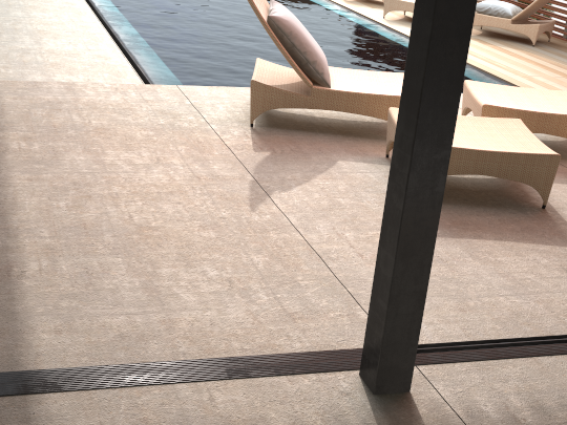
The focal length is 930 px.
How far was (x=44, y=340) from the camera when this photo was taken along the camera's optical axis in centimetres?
300

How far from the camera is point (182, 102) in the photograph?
6.04 meters

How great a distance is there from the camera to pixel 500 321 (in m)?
3.48

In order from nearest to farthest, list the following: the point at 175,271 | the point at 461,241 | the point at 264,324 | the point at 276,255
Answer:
1. the point at 264,324
2. the point at 175,271
3. the point at 276,255
4. the point at 461,241

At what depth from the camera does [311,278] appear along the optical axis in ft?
12.0

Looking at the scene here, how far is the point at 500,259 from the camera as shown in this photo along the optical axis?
4058 mm

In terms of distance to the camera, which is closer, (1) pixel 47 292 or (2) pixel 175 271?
(1) pixel 47 292

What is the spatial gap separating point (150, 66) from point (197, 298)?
5293 mm

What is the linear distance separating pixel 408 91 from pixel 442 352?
100 cm

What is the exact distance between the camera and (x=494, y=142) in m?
4.86

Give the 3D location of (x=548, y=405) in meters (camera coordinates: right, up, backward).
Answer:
(0.83, -0.60, -2.91)

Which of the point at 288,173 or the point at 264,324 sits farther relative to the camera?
the point at 288,173

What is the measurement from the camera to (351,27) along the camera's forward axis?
11.7 m

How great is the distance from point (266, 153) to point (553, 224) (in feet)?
5.23

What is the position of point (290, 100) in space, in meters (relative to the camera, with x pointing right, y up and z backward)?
(0.04, 0.68, -5.59)

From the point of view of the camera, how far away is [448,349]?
320 cm

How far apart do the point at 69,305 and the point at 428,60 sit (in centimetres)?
154

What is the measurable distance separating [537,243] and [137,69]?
4.94 m

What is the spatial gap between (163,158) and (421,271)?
242 centimetres

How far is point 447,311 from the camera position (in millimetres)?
3518

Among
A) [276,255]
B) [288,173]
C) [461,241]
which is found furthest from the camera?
[288,173]

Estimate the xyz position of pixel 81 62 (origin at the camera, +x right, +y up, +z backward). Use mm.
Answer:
(-1792, 1332, -8185)
